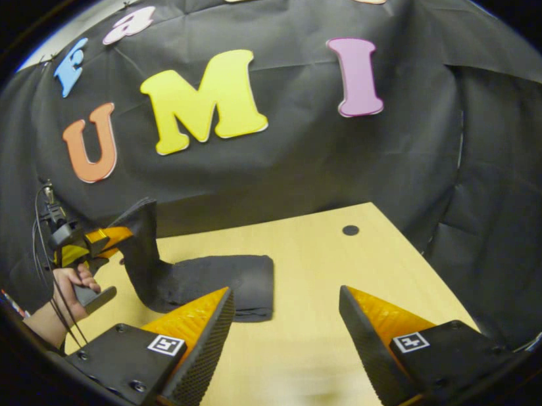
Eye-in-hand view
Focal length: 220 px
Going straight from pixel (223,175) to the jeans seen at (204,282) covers 36 centimetres.
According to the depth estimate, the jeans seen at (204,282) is 48 centimetres from the camera.
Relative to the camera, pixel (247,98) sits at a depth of 53 centimetres.
